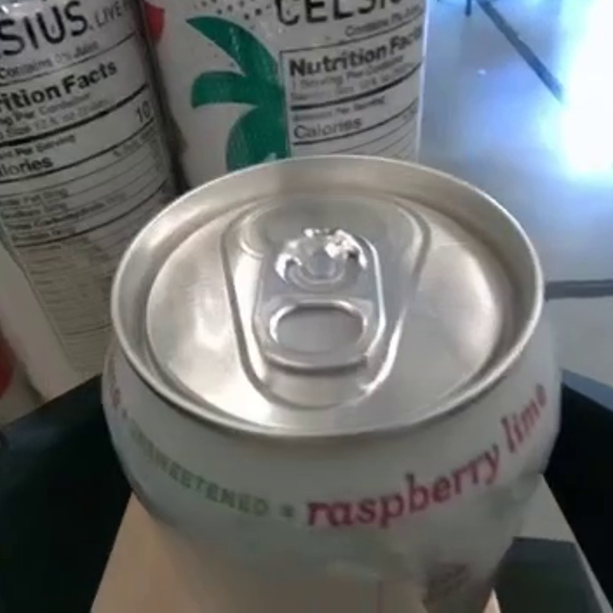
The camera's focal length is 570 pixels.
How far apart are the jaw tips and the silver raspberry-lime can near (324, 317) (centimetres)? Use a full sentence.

The straight-line distance between the gripper tips and the silver raspberry-lime can near (324, 317) is 4.0 centimetres.

